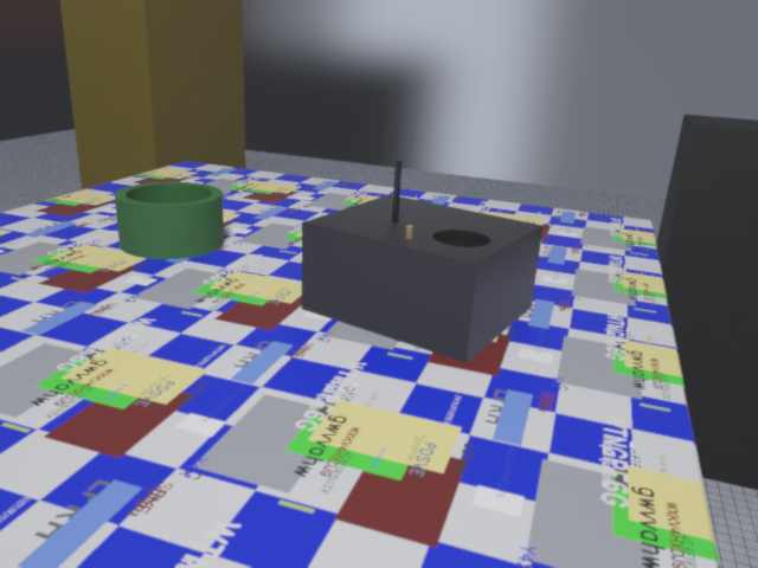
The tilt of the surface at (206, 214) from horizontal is 90 deg.
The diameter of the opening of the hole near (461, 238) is 40 mm.
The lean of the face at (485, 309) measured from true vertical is 0 deg.
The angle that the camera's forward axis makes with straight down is 69 deg.
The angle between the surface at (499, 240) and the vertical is 90 deg.
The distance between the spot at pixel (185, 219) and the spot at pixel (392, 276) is 228 mm.
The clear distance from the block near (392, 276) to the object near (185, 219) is 144 mm.
